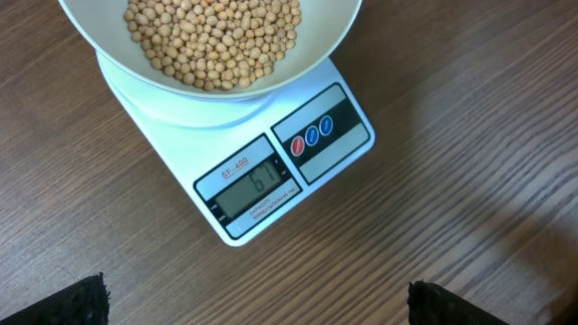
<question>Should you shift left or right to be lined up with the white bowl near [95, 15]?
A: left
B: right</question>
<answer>A: left</answer>
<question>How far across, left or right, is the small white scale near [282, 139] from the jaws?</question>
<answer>right 0.013 m</answer>
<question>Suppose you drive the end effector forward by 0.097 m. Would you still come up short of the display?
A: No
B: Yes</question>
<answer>B: Yes</answer>
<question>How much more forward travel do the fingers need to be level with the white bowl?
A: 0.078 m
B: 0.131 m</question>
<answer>B: 0.131 m</answer>
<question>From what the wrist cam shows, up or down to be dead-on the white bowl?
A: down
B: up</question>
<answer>B: up</answer>
